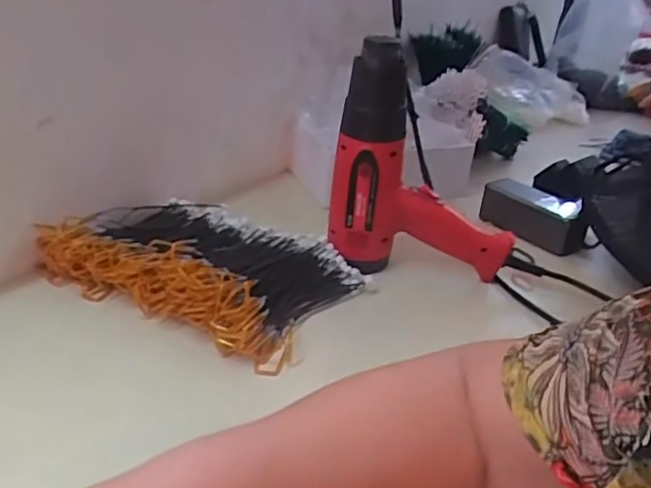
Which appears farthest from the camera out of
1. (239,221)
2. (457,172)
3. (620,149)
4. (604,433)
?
(620,149)

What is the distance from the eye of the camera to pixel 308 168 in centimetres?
84.8

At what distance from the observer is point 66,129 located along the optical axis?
80.1 cm

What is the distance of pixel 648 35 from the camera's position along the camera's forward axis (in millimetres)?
1904

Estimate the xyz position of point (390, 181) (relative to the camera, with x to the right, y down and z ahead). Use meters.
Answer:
(0.066, -0.064, 0.616)

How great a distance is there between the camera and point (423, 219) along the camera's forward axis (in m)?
0.64

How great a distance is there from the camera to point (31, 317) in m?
0.55

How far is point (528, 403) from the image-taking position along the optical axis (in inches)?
10.99

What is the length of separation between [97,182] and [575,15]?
3.521 ft

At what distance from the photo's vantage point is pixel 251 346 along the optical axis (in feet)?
1.70

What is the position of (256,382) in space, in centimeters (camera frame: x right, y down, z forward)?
(-5.7, 11.4, 49.7)

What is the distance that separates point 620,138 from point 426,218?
0.69 metres

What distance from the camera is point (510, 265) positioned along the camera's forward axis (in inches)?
25.63

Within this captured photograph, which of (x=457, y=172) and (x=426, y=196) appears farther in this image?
(x=457, y=172)

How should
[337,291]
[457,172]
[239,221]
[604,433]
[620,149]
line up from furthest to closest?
[620,149] > [457,172] > [239,221] > [337,291] > [604,433]

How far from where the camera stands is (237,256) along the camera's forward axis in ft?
1.99

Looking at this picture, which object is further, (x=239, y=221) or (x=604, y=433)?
(x=239, y=221)

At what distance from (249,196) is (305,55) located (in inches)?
9.22

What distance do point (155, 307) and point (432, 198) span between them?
0.980 ft

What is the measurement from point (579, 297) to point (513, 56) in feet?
2.54

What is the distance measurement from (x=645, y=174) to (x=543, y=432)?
0.56 metres

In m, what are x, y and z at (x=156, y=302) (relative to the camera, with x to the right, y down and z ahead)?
(-0.153, 0.053, 0.545)

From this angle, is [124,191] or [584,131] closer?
[124,191]
